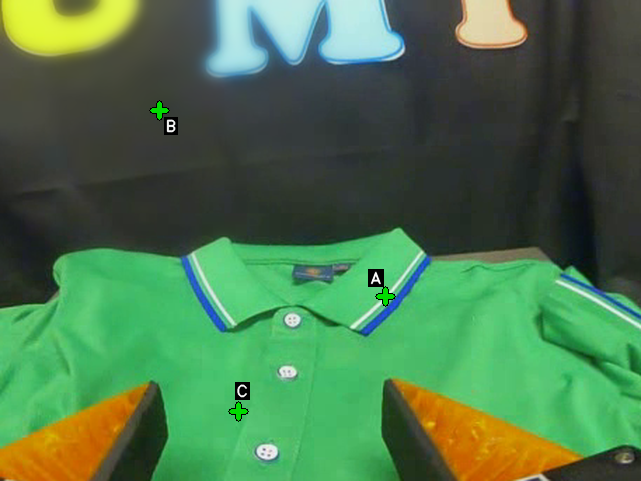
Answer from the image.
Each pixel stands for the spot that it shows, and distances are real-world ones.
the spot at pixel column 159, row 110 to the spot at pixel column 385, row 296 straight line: 64.9cm
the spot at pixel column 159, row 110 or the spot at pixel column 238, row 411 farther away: The spot at pixel column 159, row 110
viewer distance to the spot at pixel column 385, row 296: 26.5cm
